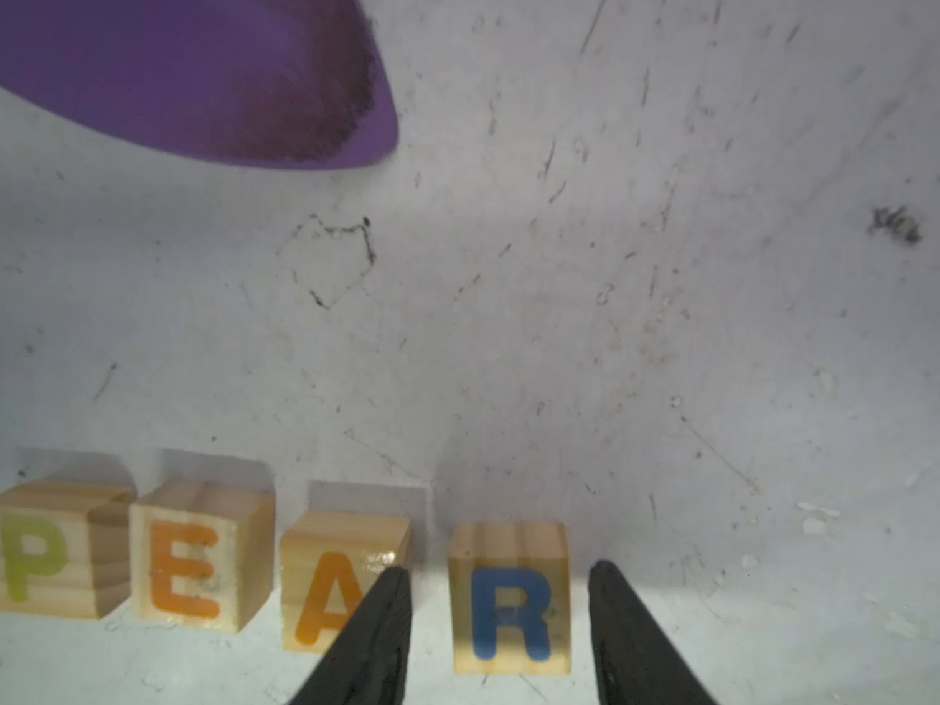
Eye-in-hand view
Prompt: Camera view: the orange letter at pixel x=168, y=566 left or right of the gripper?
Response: Left

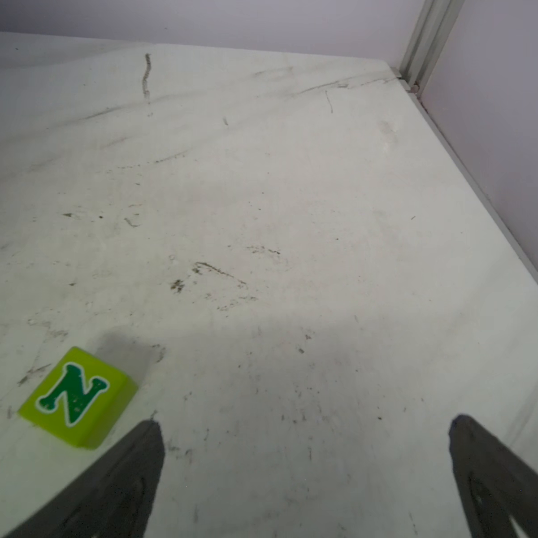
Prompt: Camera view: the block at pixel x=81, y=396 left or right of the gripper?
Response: Left

